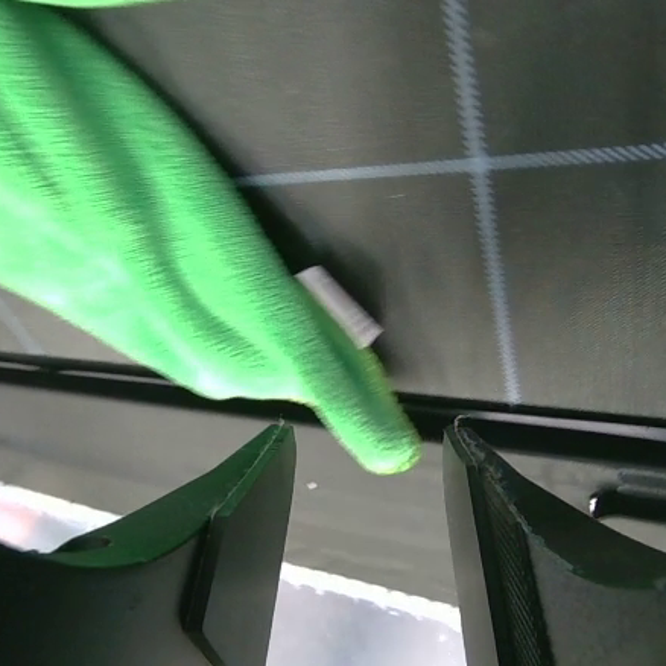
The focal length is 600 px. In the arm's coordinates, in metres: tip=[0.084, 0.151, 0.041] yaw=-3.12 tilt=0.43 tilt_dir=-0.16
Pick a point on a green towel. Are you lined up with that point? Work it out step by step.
Green towel: at (43, 171)
Spot straight below the gripper: (414, 354)
Offset right in the picture ≈ -0.084 m
Offset up in the picture ≈ 0.052 m
Picture right, in the arm's axes = (cos(yaw), sin(yaw)) = (cos(-3.12), sin(-3.12)) = (-1.000, -0.022)
Picture up, in the arm's axes = (-sin(yaw), cos(yaw)) = (0.022, -1.000)
Move = offset right * picture right + offset up * picture up = -0.084 * (-1.000, -0.022) + 0.052 * (0.022, -1.000) = (0.085, -0.050) m
New position = tip + move = (0.084, 0.151) + (0.085, -0.050) = (0.169, 0.101) m
Distance to move = sqrt(0.085^2 + (-0.050)^2) = 0.099 m
Lined up (within 0.02 m)? 0.099 >= 0.02, so no
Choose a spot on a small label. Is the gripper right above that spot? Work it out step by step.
Small label: at (330, 295)
Spot straight below the gripper: (414, 354)
Offset right in the picture ≈ -0.023 m
Offset up in the picture ≈ 0.017 m
Picture right, in the arm's axes = (cos(yaw), sin(yaw)) = (cos(-3.12), sin(-3.12)) = (-1.000, -0.022)
Picture up, in the arm's axes = (-sin(yaw), cos(yaw)) = (0.022, -1.000)
Move = offset right * picture right + offset up * picture up = -0.023 * (-1.000, -0.022) + 0.017 * (0.022, -1.000) = (0.023, -0.016) m
New position = tip + move = (0.084, 0.151) + (0.023, -0.016) = (0.107, 0.135) m
Distance to move = sqrt(0.023^2 + (-0.016)^2) = 0.028 m
Lined up (within 0.02 m)? 0.028 >= 0.02, so no
